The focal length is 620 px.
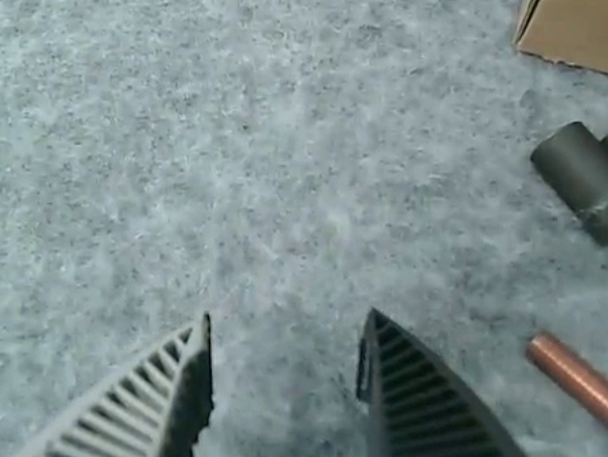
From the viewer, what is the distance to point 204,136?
0.182 meters

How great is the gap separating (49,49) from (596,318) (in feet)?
0.591

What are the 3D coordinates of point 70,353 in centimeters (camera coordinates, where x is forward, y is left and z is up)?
(16.1, 6.2, -3.3)

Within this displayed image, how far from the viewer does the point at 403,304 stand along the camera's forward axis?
0.538ft

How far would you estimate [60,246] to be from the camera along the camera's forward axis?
0.564ft

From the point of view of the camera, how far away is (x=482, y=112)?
0.185m

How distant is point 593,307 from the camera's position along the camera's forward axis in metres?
0.164

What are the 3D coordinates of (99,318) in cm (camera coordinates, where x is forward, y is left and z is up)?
(16.4, 5.5, -2.4)

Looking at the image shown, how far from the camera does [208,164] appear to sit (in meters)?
0.179

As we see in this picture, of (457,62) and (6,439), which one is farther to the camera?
(457,62)

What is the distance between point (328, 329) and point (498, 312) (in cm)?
4.5

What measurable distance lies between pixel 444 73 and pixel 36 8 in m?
0.135

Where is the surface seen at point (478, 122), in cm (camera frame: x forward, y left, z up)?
(18.3, -5.1, 3.1)

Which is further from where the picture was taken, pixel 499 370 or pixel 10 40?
pixel 10 40

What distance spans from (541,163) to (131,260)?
0.118 m

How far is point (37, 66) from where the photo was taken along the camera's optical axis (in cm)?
19.4

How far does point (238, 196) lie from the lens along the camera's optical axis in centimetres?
17.5

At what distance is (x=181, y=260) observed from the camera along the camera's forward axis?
6.63 inches

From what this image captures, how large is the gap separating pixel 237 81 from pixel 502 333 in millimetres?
106

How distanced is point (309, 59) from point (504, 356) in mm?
104
